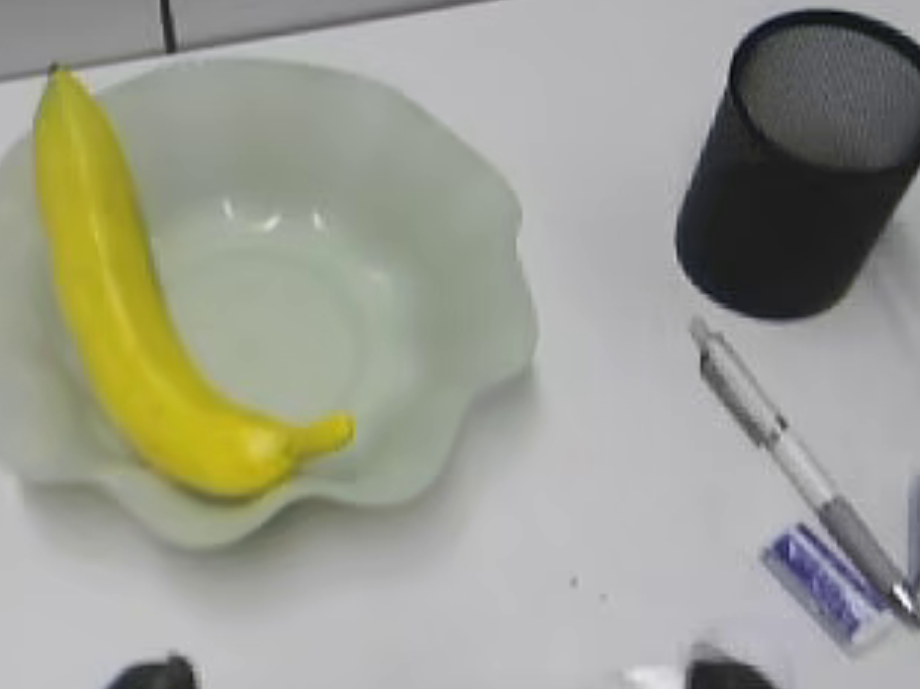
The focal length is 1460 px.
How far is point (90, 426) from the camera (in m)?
0.538
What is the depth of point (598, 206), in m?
0.621
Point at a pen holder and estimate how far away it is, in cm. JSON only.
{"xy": [814, 164], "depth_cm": 51.9}
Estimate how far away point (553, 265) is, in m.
0.604
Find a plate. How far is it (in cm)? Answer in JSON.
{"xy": [452, 354], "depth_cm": 55.3}
